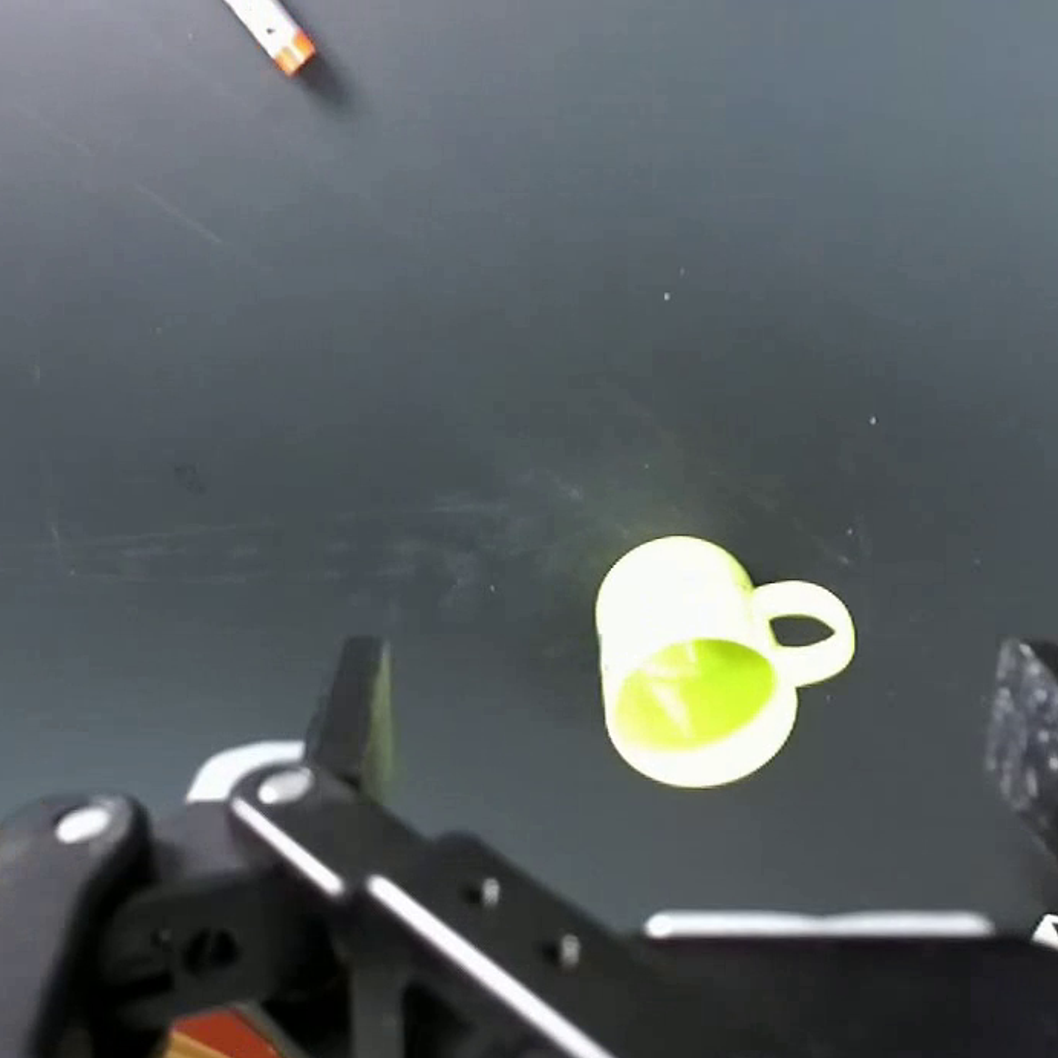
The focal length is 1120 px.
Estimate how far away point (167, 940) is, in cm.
11.0
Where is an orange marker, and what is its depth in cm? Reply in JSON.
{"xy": [279, 45], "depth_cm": 46.6}
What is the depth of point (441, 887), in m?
0.09
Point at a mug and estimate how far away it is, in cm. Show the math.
Position in the image: (702, 675)
Endpoints: (598, 628), (797, 706)
Size in pixels = √((797 − 598)² + (706 − 628)²) = 214 px
True size ≈ 10.2 cm
Distance from the camera = focal length × true size / size in pixels = 1120 × 10.2 / 214 = 53.4 cm
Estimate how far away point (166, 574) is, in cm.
60.6
